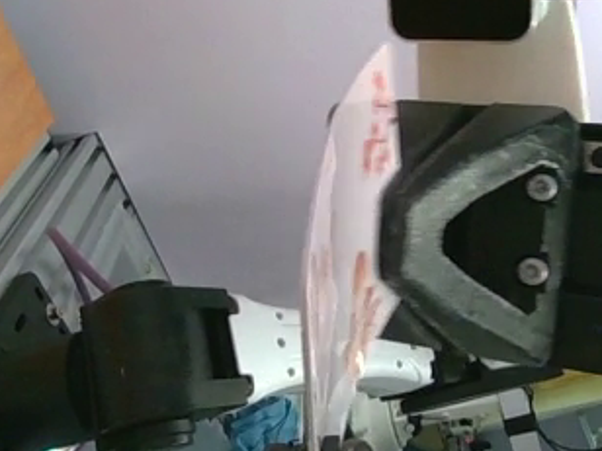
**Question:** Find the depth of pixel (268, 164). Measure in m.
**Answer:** 0.72m

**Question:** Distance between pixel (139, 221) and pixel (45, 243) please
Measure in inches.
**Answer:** 7in

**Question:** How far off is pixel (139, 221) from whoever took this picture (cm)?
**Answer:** 75cm

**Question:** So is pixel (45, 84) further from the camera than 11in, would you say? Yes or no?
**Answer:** yes

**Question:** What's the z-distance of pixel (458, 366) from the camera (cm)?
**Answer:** 56cm

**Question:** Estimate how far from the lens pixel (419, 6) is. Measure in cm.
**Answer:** 22cm

